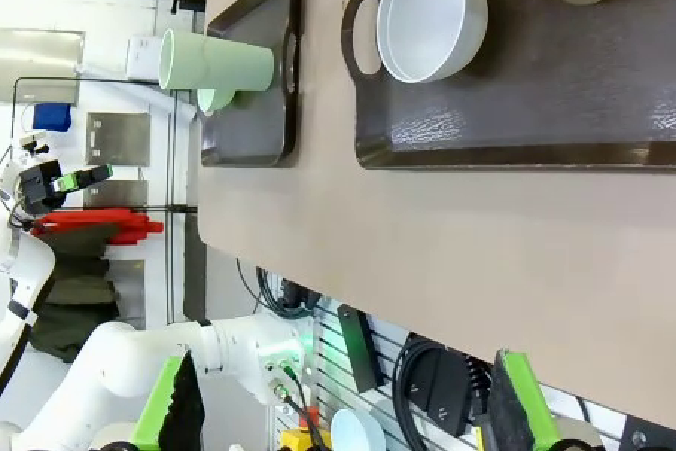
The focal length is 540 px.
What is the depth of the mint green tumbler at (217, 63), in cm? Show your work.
Physical span ≈ 7.3 cm
Edge pixels: (217, 39), (217, 90)
Apparent span = 90 − 39 = 51 px
Depth = focal length × physical span ÷ apparent span = 540 × 7.3 ÷ 51 = 77.3 cm
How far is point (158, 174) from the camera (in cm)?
405.2
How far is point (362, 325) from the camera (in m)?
0.846
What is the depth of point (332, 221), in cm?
64.6
